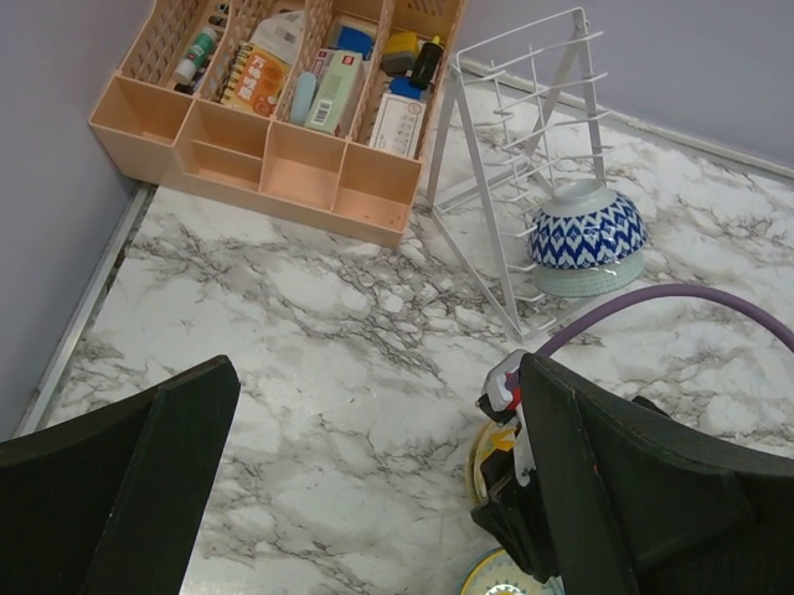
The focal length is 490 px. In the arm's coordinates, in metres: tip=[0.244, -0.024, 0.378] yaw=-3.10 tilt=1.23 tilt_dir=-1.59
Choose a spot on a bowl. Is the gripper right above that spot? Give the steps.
Bowl: at (591, 226)
Spot straight below the gripper: (331, 447)
Gap right in the image: about 0.222 m
Gap up in the image: about 0.185 m
Image right, in the arm's axes = (cos(yaw), sin(yaw)) = (cos(-3.10), sin(-3.10)) = (-0.999, -0.042)
Image up, in the arm's axes = (-sin(yaw), cos(yaw)) = (0.042, -0.999)
Move = gap right * image right + gap up * image up = 0.222 * (-0.999, -0.042) + 0.185 * (0.042, -0.999) = (-0.214, -0.194) m
New position = tip + move = (0.244, -0.024) + (-0.214, -0.194) = (0.030, -0.218) m
Length of the move = sqrt((-0.214)^2 + (-0.194)^2) = 0.289 m
Lined up (within 0.02 m)? 0.289 >= 0.02, so no
